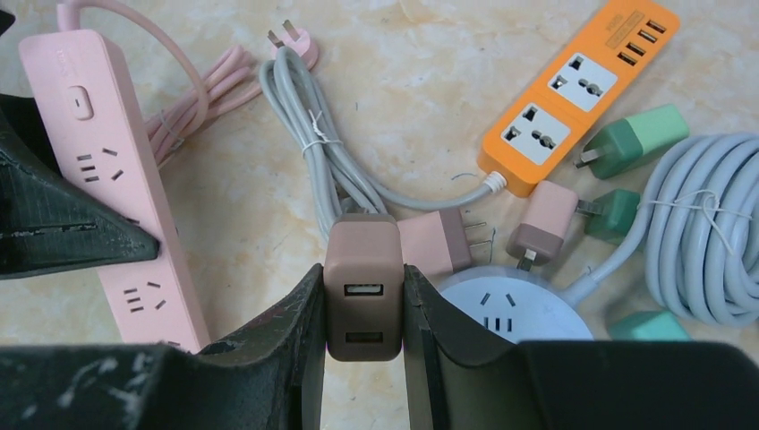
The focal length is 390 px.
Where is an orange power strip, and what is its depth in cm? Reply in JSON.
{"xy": [536, 133], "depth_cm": 26.0}
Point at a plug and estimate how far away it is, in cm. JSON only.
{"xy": [296, 38], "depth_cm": 31.6}
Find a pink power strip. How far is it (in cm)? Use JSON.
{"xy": [74, 62], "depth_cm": 21.2}
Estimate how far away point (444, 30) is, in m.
0.318
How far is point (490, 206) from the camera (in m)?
0.280
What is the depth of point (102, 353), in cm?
3.3
